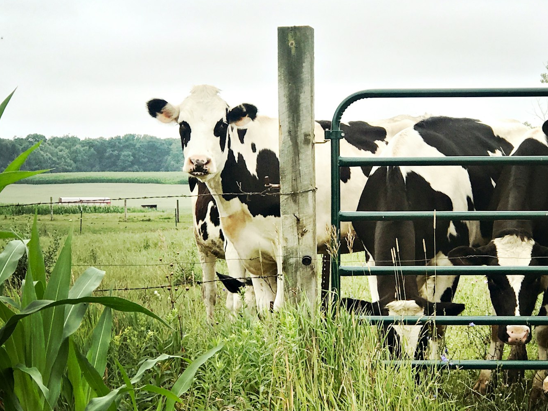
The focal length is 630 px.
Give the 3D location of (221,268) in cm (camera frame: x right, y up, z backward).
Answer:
(-66, -80, -805)

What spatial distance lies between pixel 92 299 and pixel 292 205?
179cm

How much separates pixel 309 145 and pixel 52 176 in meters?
2.81

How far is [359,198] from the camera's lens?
217 inches

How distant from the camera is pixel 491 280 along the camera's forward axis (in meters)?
4.74

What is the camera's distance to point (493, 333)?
5204mm

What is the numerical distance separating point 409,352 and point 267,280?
7.86ft

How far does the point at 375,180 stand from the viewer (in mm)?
5235

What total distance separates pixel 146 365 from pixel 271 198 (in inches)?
152

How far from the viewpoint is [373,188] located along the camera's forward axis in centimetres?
522

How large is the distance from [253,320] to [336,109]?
134 centimetres

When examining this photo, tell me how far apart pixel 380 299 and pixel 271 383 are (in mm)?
1418

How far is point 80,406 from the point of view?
2.45m

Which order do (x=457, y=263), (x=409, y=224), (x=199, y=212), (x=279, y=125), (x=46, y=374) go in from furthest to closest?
(x=199, y=212) > (x=457, y=263) > (x=409, y=224) > (x=279, y=125) > (x=46, y=374)

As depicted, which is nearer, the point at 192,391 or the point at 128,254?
the point at 192,391

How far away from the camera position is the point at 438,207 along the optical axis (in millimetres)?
5715

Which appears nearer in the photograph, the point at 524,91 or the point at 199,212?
the point at 524,91

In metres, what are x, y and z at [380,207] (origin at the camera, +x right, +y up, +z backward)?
(0.87, -0.01, -5.09)

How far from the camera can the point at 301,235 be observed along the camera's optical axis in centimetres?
375

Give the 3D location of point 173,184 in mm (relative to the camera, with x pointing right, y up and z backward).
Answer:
(-1611, 340, -10173)

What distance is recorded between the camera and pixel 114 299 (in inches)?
87.4

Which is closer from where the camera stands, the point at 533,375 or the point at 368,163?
the point at 368,163

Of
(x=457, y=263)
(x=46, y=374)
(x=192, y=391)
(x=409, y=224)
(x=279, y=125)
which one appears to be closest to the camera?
(x=46, y=374)
